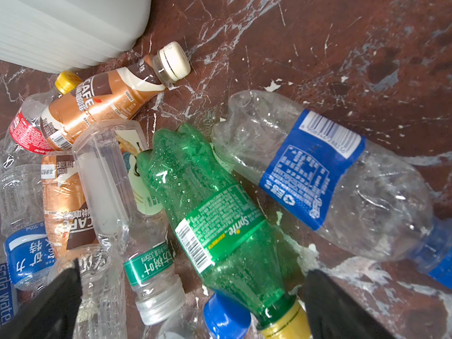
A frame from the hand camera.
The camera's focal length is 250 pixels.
(1) Is the right half of the image free of the blue-capped bottle at 350,188?
Solution: No.
(2) To push the blue-capped bottle at 350,188 away from the green bottle at 221,229, should I put my hand on the right or left side of the blue-capped bottle at 350,188, as seen from the camera?
Solution: Left.
(3) Which of the yellow cap at 286,334 or the green bottle at 221,229 leaves more empty space between itself and the top of the image?
Solution: The yellow cap.
(4) If you swept your eyes up from the bottom edge of the picture, which of the green bottle at 221,229 or the yellow cap at 286,334 would you come to first?
Solution: The yellow cap.
